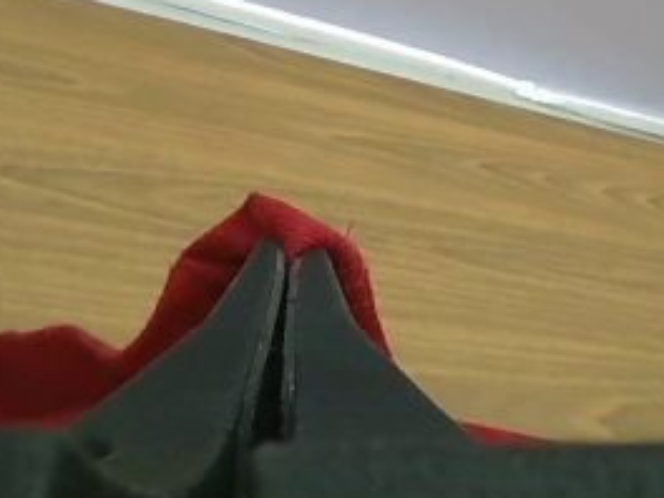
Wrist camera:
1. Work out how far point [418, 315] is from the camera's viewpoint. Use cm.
About 51.6 cm.
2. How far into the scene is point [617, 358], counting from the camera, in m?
About 0.551 m.
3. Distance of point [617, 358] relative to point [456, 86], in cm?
About 21.2 cm.
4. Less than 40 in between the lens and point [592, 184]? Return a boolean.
True
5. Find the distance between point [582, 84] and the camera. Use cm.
About 69.6 cm.
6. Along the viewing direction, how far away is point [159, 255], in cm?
About 47.7 cm.
